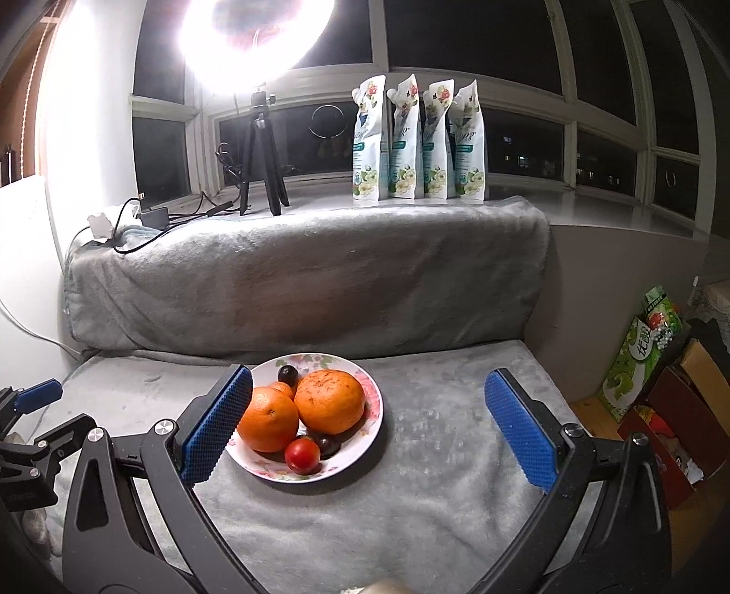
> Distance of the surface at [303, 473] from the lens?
The depth is 20.0 cm.
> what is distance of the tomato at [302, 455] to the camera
It's 20.4 cm away.
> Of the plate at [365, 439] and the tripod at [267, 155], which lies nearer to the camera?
Closer: the plate
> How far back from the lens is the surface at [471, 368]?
Looks like 34.4 cm.
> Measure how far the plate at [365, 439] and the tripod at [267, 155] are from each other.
approx 39.7 cm
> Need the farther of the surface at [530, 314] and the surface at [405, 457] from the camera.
The surface at [530, 314] is further away.
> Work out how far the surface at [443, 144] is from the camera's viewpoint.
Close to 42.2 cm.
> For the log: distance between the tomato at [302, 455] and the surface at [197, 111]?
Around 119.0 cm, point to point.
